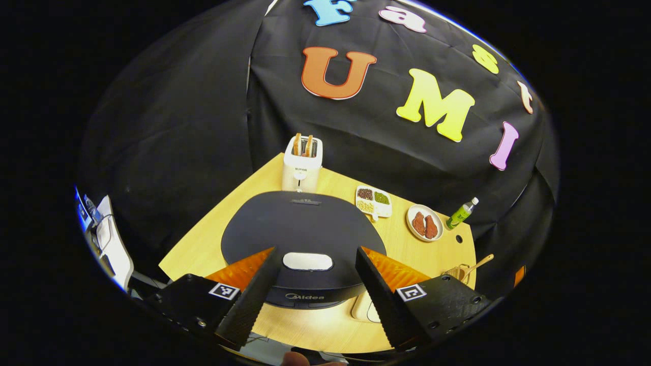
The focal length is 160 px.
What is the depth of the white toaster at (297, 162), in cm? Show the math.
Real span ~ 11.1 cm
Opposite edges: (283, 161), (321, 164)
Span in pixels = sqrt((321 - 283)**2 + (164 - 161)**2) = 38 px
Distance from the camera = focal length * real span / span in pixels = 160 * 11.1 / 38 = 46.7 cm
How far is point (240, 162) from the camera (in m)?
0.82
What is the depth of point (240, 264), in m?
0.10
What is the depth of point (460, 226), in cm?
56.7
